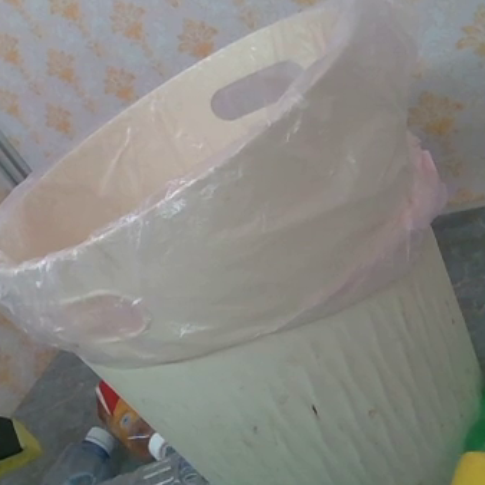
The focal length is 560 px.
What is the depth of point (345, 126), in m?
0.240
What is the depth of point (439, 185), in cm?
31.0
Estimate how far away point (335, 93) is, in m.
0.237
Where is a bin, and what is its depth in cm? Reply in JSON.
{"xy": [230, 251], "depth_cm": 23.7}
